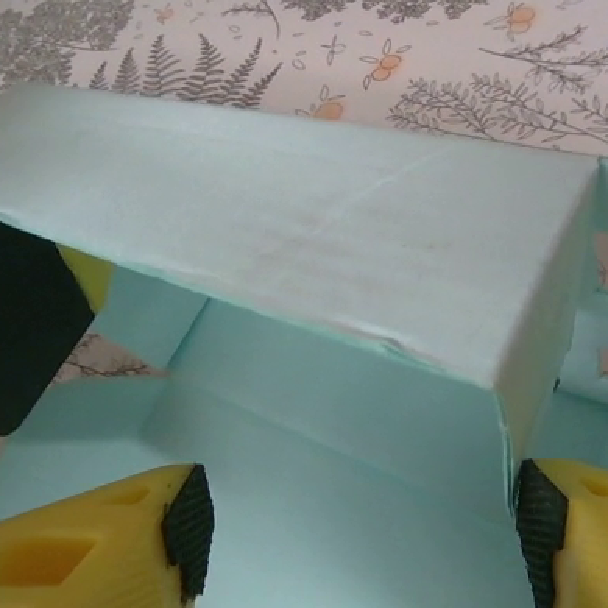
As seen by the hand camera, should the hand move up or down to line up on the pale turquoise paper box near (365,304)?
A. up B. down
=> A.
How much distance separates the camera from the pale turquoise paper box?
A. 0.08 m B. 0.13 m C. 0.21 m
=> A.
